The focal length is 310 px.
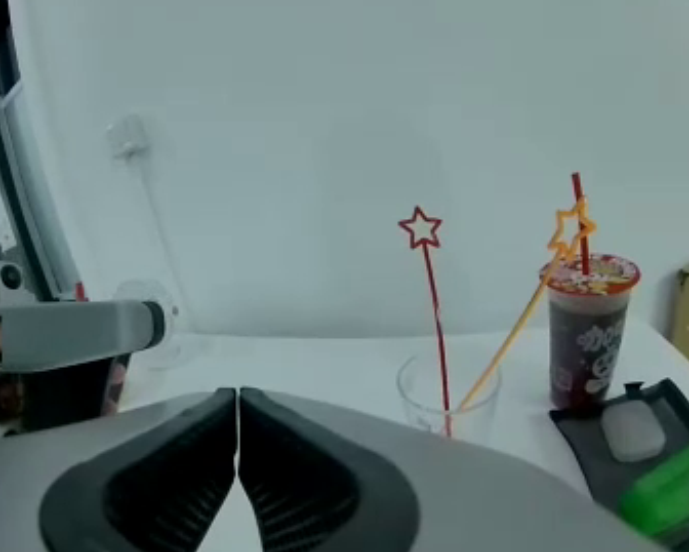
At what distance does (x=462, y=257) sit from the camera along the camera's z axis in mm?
577

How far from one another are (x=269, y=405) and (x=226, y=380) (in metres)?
0.43

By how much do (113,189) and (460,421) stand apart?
83.6 centimetres

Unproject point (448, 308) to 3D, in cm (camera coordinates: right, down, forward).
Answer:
(19.6, 6.2, 61.4)

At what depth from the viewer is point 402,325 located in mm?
635

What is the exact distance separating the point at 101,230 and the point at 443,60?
0.90 metres

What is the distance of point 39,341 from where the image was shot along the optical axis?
9.3 cm

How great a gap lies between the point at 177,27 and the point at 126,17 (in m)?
0.17

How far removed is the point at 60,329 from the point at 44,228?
6.013 ft

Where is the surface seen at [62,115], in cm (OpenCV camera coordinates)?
(-75.8, -44.8, 54.7)

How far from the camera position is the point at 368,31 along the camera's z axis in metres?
0.45

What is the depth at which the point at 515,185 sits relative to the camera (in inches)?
20.65

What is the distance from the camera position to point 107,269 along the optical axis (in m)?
0.71

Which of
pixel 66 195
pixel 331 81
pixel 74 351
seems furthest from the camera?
pixel 66 195

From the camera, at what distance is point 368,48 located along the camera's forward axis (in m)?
0.46

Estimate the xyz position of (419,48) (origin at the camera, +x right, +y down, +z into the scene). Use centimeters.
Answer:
(14.8, -36.5, 45.5)

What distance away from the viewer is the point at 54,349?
0.10 meters

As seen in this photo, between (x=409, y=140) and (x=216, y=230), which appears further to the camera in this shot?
(x=216, y=230)

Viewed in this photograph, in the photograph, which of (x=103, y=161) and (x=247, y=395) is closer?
(x=247, y=395)

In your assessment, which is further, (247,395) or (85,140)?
(85,140)

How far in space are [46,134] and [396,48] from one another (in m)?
0.96

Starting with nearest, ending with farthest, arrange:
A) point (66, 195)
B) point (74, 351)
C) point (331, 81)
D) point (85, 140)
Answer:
point (74, 351) < point (331, 81) < point (85, 140) < point (66, 195)

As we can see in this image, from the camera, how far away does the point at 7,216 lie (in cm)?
111.7
